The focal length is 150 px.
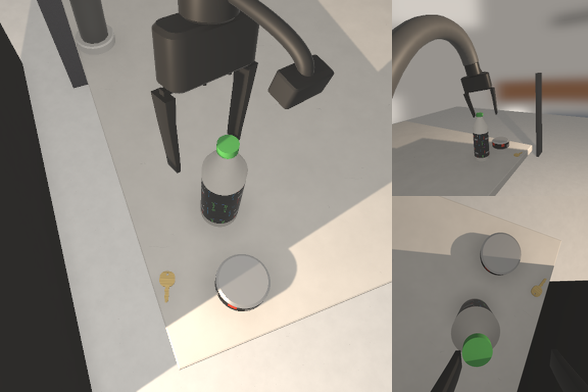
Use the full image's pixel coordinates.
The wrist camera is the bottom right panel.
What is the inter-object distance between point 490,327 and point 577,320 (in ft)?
2.28

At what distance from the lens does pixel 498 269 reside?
0.31 m

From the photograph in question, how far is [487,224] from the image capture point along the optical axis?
1.114 feet

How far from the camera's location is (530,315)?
365 mm

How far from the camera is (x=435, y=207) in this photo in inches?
12.84

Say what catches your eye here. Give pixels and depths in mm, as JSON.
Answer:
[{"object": "key", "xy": [538, 289], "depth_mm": 359}, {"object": "bottle", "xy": [472, 324], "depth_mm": 181}, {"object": "can", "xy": [500, 254], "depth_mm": 312}]

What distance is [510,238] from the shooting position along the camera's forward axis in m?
0.31

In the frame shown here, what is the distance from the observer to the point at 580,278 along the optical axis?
1370 millimetres

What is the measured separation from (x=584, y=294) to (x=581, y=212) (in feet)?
3.27

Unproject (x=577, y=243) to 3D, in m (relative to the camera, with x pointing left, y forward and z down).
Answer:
(-0.776, 1.344, -0.454)

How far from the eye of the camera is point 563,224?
4.327 feet

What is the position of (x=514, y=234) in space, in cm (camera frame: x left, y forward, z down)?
(-5.5, 34.8, -13.4)

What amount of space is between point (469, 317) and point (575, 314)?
2.384ft

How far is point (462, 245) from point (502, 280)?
116 mm

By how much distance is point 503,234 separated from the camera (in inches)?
12.21
